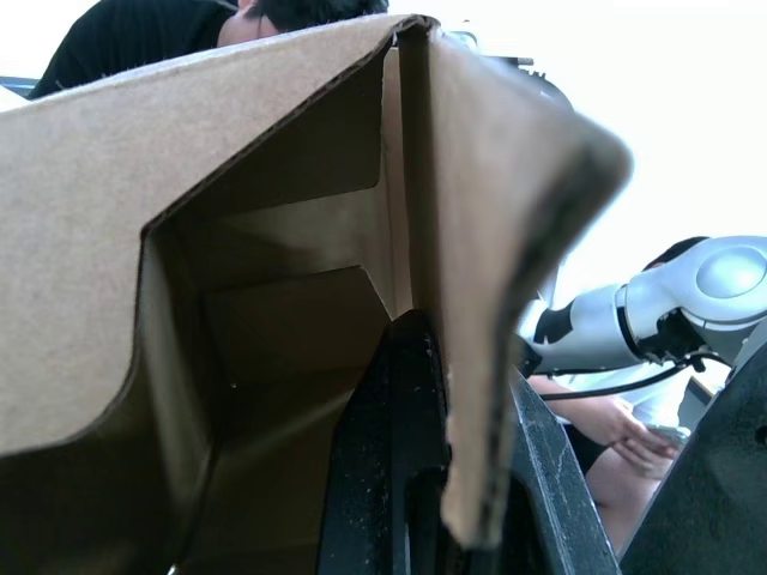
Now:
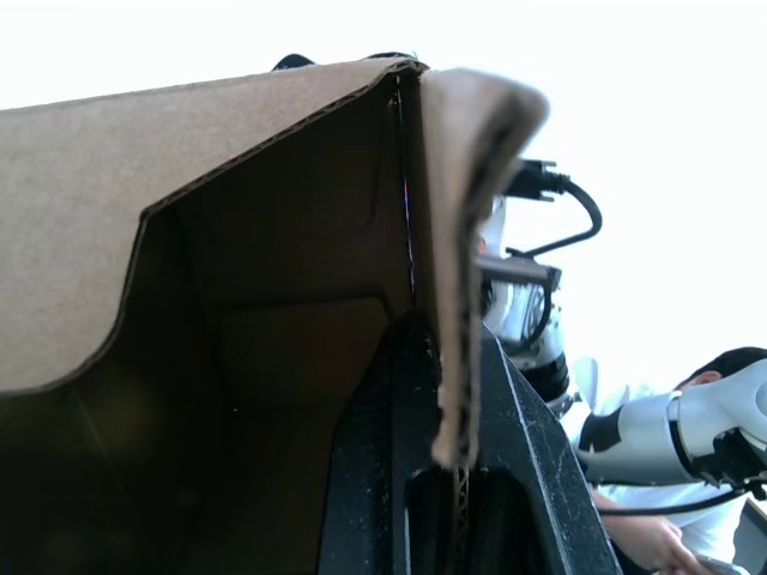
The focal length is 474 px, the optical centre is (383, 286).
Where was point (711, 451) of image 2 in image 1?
[655, 332]
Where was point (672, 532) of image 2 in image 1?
[624, 407]
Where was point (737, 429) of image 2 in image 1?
[679, 309]
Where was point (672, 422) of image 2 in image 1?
[620, 308]
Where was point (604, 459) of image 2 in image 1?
[557, 349]
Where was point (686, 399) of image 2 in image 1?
[633, 285]
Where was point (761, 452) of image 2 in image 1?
[700, 328]
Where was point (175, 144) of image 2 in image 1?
on the gripper
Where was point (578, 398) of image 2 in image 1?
[536, 296]
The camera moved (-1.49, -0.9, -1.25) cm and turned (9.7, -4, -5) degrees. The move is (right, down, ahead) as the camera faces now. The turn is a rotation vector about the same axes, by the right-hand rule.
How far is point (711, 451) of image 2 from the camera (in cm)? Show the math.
Same point in image 1: (655, 332)
Lens distortion: small
Without the rotation = (655, 332) rotated by (-9.7, 4, 5) degrees = (703, 447)
Shift in x = 703 - 711 = -8 px, too small to triangulate
Depth by eye ~ 31.0 cm
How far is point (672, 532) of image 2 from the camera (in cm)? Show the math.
Same point in image 1: (624, 407)
Lens distortion: small
Without the rotation = (624, 407) rotated by (-9.7, 4, 5) degrees = (669, 529)
Shift in x = 669 - 672 = -3 px, too small to triangulate
Depth by eye ~ 85.9 cm
